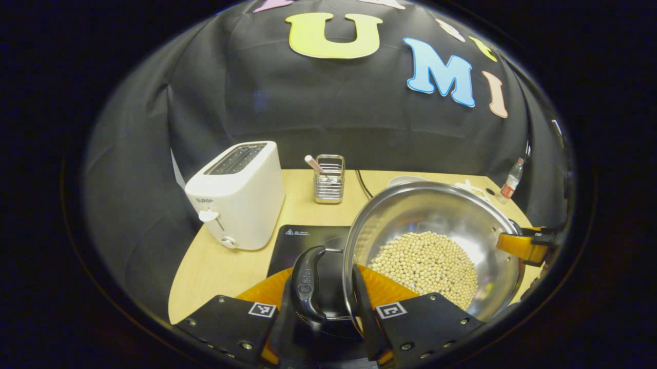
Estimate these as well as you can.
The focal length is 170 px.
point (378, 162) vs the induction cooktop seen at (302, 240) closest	the induction cooktop seen at (302, 240)
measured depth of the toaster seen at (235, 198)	20 centimetres
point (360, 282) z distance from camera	10 centimetres
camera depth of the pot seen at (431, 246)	20 centimetres
